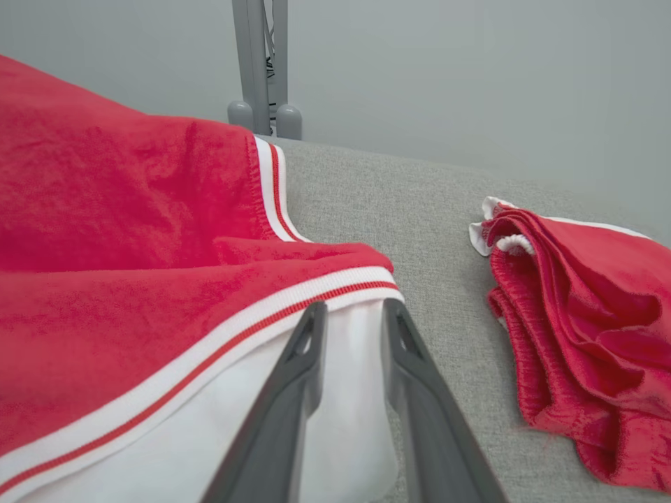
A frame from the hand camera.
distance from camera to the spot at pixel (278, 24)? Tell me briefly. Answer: Measured from the camera, the spot at pixel (278, 24) is 0.470 m away.
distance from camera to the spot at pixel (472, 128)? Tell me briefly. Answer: Measured from the camera, the spot at pixel (472, 128) is 0.540 m away.
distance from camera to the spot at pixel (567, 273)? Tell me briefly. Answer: Measured from the camera, the spot at pixel (567, 273) is 0.138 m away.
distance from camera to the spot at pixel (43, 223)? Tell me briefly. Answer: Measured from the camera, the spot at pixel (43, 223) is 0.144 m away.
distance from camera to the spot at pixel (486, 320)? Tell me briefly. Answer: Measured from the camera, the spot at pixel (486, 320) is 0.180 m away.
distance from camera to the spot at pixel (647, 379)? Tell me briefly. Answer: Measured from the camera, the spot at pixel (647, 379) is 0.108 m away.
